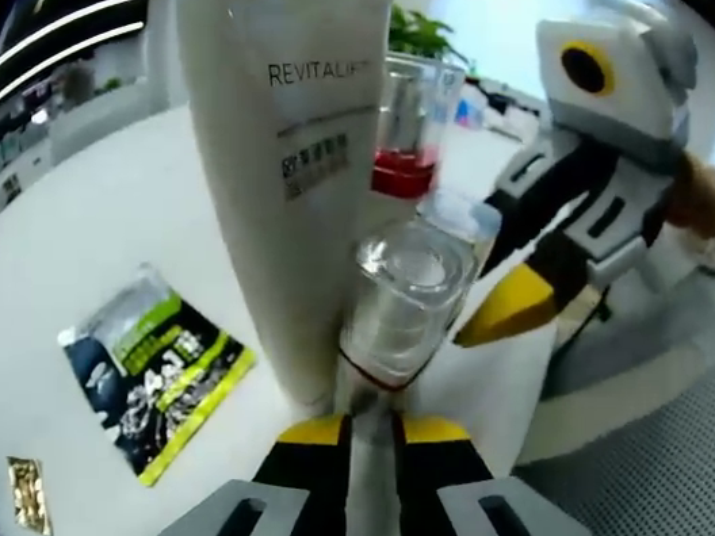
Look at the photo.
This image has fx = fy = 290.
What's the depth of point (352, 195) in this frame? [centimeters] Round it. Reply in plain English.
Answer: Around 7 centimetres.
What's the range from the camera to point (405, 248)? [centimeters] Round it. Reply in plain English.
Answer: 8 centimetres from the camera.
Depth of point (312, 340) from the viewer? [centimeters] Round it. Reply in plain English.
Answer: Maybe 9 centimetres.
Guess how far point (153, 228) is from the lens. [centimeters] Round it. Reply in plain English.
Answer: About 25 centimetres from the camera.
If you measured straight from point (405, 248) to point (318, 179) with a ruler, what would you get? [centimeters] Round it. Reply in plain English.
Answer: Roughly 3 centimetres in a straight line.
